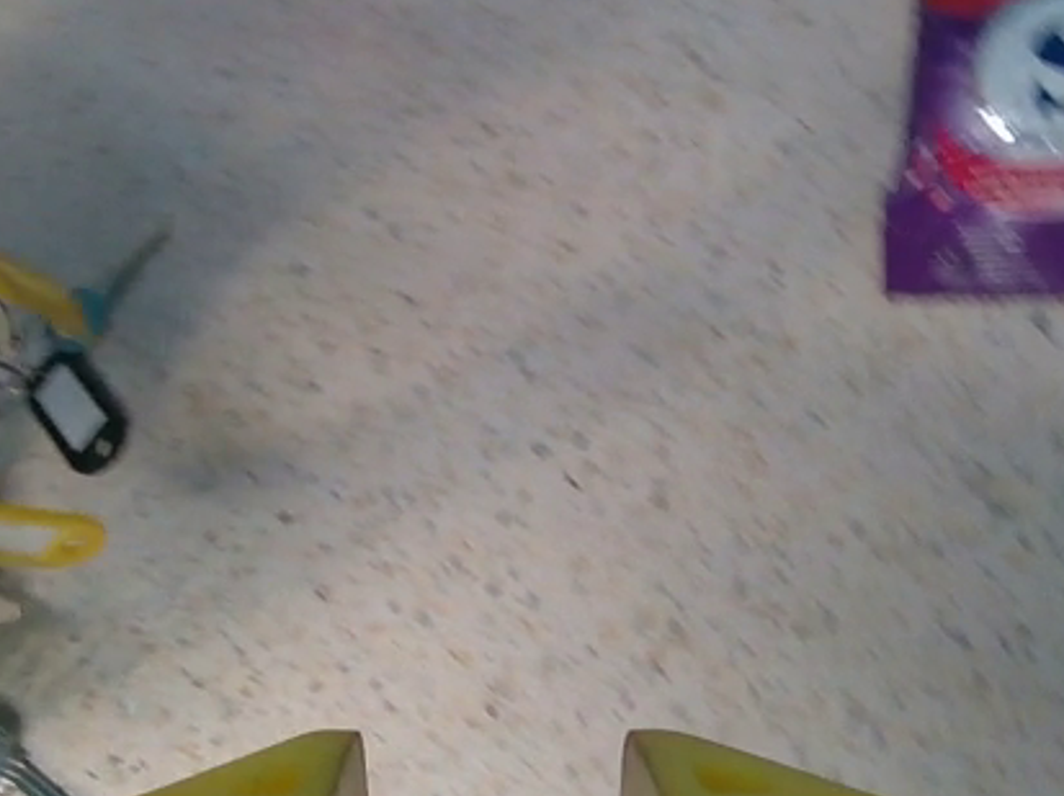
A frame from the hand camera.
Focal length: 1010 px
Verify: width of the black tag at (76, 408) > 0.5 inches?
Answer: yes
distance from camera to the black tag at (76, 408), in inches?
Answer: About 12 inches.
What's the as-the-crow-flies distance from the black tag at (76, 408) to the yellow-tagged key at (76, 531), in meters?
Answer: It's about 0.09 meters.
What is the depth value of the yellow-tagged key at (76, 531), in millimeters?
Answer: Looks like 228 millimeters.
